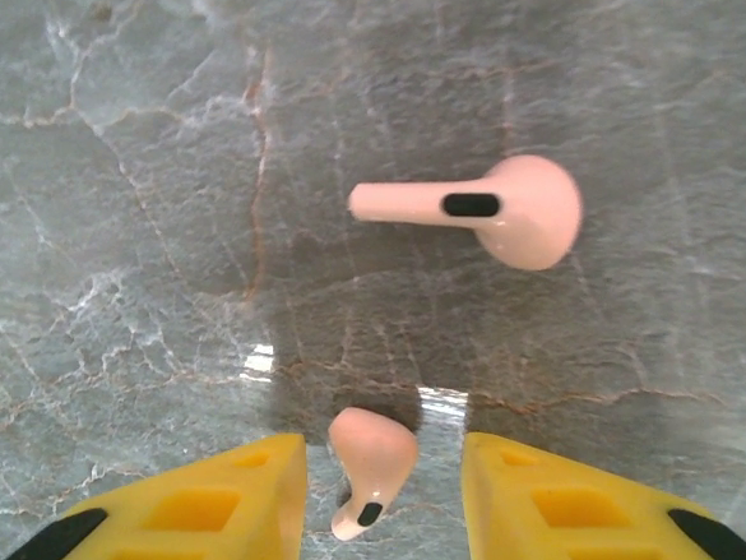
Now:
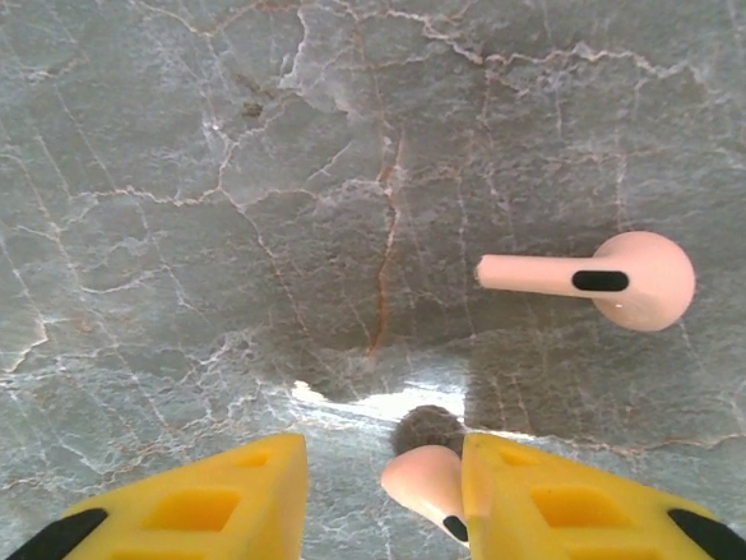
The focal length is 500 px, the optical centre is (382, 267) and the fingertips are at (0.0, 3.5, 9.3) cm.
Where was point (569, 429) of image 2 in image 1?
[462, 383]
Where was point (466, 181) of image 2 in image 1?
[340, 100]
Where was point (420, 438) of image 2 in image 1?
[306, 392]
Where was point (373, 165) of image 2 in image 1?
[237, 80]
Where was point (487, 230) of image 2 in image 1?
[366, 156]
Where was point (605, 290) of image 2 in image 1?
[478, 215]
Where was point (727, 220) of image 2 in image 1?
[624, 146]
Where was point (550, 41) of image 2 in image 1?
out of view
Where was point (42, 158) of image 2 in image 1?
out of view
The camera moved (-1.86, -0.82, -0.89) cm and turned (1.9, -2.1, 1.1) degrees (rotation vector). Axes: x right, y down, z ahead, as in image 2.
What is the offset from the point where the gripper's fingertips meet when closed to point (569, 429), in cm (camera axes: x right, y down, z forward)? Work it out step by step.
Match in image 1: (462, 383)
Lens distortion: small
Corrected for the turn = (462, 383) rotated by (-1.9, 2.1, -1.1) degrees = (484, 400)
Disparity in x = 484 - 569 = -85 px
Pixels from centre = 484 - 382 = 102 px
Depth = (focal length * move right - pixels from centre * move ahead) / disparity = (500 * (-1.86) - 102 * (-0.89)) / (-85) = (-930 - (-90.78)) / (-85) = -839.22 / (-85) = 9.9 cm
Right of the camera = (x - centre x) * depth / focal length = (569 - 382) * 9.9 / 500 = 3.7 cm
Down from the camera = (y - centre y) * depth / focal length = (429 - 267) * 9.9 / 500 = 3.2 cm
Offset = (right, down, depth) - fingertips = (3.7, 3.2, 9.9) - (0.0, 3.5, 9.3) = (3.7, -0.3, 0.6) cm
If I closed now, would that point be between the fingertips? maybe
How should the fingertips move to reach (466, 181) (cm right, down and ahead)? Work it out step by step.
Match in image 1: (340, 100)
Lens distortion: small
Corrected for the turn = (340, 100) rotated by (-1.9, 2.1, -1.1) degrees = (356, 119)
Disparity in x = 356 - 466 = -110 px
Pixels from centre = 356 - 382 = -26 px
Depth = (focal length * move right - pixels from centre * move ahead) / disparity = (500 * (-1.86) - (-26) * (-0.89)) / (-110) = (-930 - 23.14) / (-110) = -953.14 / (-110) = 8.7 cm
Right of the camera = (x - centre x) * depth / focal length = (466 - 382) * 8.7 / 500 = 1.5 cm
Down from the camera = (y - centre y) * depth / focal length = (181 - 267) * 8.7 / 500 = -1.5 cm
Offset = (right, down, depth) - fingertips = (1.5, -1.5, 8.7) - (0.0, 3.5, 9.3) = (1.5, -5.0, -0.6) cm
If I closed now, would that point be between the fingertips? no
